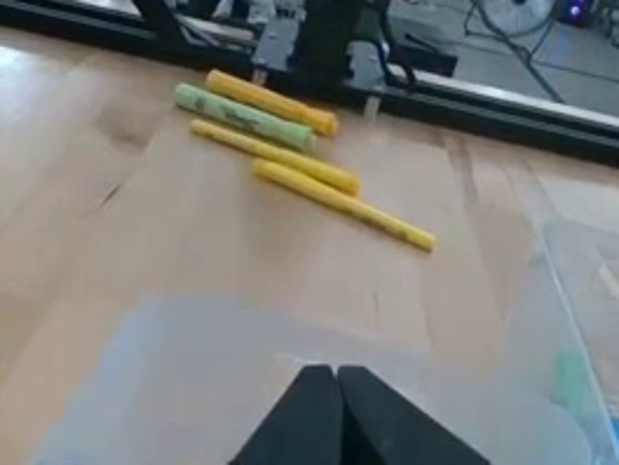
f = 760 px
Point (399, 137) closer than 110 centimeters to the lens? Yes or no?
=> Yes.
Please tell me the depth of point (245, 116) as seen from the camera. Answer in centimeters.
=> 60.4 centimeters.
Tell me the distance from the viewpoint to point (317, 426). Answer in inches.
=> 3.2 inches.
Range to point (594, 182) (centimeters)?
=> 69.8 centimeters.
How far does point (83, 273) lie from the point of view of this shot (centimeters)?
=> 38.6 centimeters.
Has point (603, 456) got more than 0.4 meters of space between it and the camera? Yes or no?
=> No.
